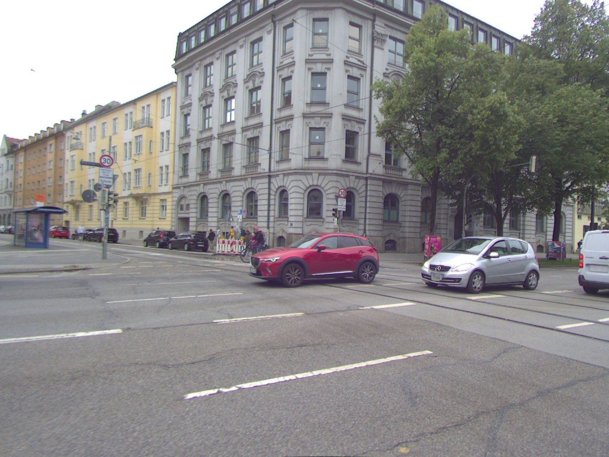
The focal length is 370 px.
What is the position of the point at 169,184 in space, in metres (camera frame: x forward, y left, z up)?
(43.37, 15.19, 4.71)

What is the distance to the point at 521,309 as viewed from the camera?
7205 mm

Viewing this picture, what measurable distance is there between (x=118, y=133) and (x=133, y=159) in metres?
7.46

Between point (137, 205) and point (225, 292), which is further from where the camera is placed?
point (137, 205)

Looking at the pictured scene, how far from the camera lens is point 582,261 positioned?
9.83 metres

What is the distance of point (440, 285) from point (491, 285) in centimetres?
166

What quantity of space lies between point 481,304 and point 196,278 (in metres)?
7.64

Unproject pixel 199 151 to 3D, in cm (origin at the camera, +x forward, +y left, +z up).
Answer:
(3925, 1073, 761)

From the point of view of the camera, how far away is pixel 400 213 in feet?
105

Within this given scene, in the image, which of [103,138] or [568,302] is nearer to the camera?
[568,302]

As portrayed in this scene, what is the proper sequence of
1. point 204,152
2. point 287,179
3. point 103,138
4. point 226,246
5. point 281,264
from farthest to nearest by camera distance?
1. point 103,138
2. point 204,152
3. point 287,179
4. point 226,246
5. point 281,264

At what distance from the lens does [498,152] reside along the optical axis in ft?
58.1

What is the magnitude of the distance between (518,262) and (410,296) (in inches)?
182

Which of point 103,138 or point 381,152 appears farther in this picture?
point 103,138

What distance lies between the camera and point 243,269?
44.7ft

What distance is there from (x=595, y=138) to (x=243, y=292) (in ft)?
91.1

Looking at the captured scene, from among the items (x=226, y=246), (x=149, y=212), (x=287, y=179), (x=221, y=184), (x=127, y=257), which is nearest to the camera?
(x=127, y=257)

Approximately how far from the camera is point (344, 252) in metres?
11.4

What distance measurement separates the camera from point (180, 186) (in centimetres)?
4148

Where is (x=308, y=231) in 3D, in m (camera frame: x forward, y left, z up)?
(29.39, -0.35, -0.22)

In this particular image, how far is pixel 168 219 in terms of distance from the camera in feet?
142

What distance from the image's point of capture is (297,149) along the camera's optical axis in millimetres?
29386

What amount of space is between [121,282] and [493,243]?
1031 centimetres
